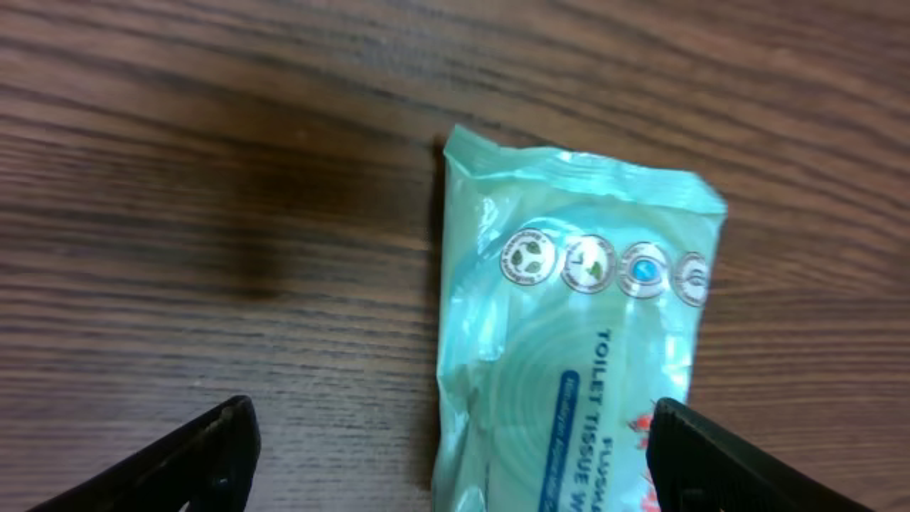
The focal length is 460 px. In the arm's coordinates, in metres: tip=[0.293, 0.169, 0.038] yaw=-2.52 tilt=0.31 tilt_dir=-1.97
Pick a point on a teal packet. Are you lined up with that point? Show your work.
Teal packet: pixel (583, 229)
Spot straight below the gripper: (412, 336)
Gap right in the picture ≈ 0.040 m
Gap up in the picture ≈ 0.035 m
Picture right, in the arm's axes = (cos(yaw), sin(yaw)) = (cos(-2.52), sin(-2.52)) = (-0.813, -0.582)
Picture up, in the arm's axes = (-sin(yaw), cos(yaw)) = (0.582, -0.813)
Move = gap right · picture right + gap up · picture up = 0.040 · (-0.813, -0.582) + 0.035 · (0.582, -0.813) = (-0.012, -0.052) m
Goal = tip + move = (0.293, 0.169) + (-0.012, -0.052) = (0.281, 0.117) m
Distance to move = √((-0.012)² + (-0.052)²) = 0.053 m
Lined up (within 0.02 m)? 0.053 ≥ 0.02, so no
